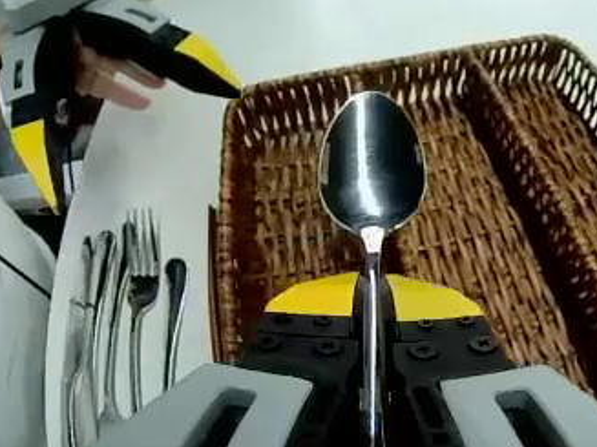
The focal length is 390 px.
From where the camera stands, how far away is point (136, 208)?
0.28 m

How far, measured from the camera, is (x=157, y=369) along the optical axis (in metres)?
0.22

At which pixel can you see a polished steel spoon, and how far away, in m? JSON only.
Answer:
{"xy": [373, 170], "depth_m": 0.159}

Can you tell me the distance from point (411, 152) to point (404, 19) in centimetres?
24.7

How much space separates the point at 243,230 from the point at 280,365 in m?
0.14

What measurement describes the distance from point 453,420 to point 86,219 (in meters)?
0.30

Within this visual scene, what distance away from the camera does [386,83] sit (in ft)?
0.80

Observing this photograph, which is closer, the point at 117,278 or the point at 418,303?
the point at 418,303

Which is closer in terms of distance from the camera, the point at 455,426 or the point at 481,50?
the point at 455,426

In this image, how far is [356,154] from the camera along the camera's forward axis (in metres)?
0.16

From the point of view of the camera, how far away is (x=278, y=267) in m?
0.23

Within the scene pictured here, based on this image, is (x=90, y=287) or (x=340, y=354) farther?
(x=90, y=287)

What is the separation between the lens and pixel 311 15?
1.206 ft

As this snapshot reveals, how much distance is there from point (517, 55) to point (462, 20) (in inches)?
4.70

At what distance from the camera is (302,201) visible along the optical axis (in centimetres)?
24.7

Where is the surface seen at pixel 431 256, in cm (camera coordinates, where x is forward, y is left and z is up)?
(20.9, -7.3, -2.1)

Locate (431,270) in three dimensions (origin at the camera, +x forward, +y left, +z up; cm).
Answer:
(20.5, -7.1, -2.9)

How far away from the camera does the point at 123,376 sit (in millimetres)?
217
